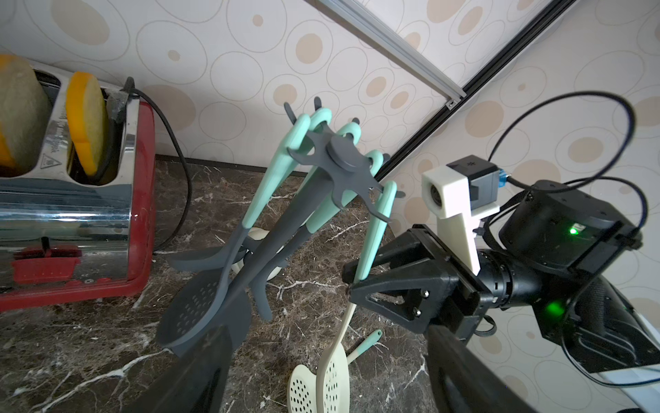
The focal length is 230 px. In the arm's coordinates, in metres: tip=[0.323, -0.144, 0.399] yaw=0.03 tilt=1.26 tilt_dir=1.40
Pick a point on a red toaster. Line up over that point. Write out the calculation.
Red toaster: at (67, 214)
Where the gripper would land: (184, 401)
Offset right in the image: about -0.183 m
Offset up in the image: about 0.126 m
Image right, in the arm's axes = (cos(yaw), sin(yaw)) = (cos(0.03), sin(0.03)) = (1.000, 0.030)
Image up, in the arm's axes = (-sin(yaw), cos(yaw)) = (-0.030, 1.000)
Move = offset right * image right + offset up * image up = -0.183 * (1.000, 0.030) + 0.126 * (-0.030, 1.000) = (-0.187, 0.121) m
Target = tip + move = (0.323, -0.144) + (-0.187, 0.121) = (0.136, -0.023) m
Length of the move = sqrt((-0.187)^2 + 0.121^2) = 0.223 m
Lined up already (within 0.02 m)? 0.223 >= 0.02, so no
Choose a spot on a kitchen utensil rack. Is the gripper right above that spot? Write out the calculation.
Kitchen utensil rack: at (339, 157)
Where the gripper would land: (184, 401)
Offset right in the image: about 0.006 m
Offset up in the image: about 0.111 m
Image right, in the arm's axes = (cos(yaw), sin(yaw)) = (cos(0.03), sin(0.03)) = (1.000, 0.030)
Image up, in the arm's axes = (-sin(yaw), cos(yaw)) = (-0.030, 1.000)
Move = offset right * image right + offset up * image up = 0.006 * (1.000, 0.030) + 0.111 * (-0.030, 1.000) = (0.003, 0.111) m
Target = tip + move = (0.323, -0.144) + (0.003, 0.111) = (0.326, -0.033) m
Length of the move = sqrt(0.003^2 + 0.111^2) = 0.111 m
Lined up (within 0.02 m)? 0.111 >= 0.02, so no
